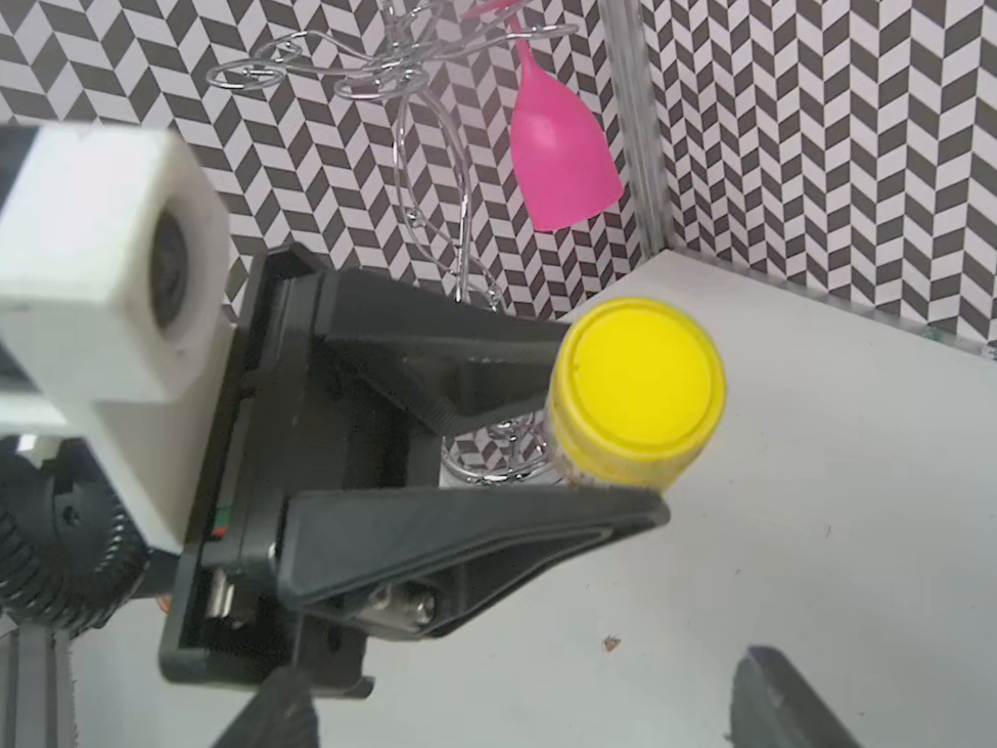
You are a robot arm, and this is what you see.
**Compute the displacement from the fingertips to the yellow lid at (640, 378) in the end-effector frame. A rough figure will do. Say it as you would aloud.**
three centimetres to the right, one centimetre up, five centimetres forward

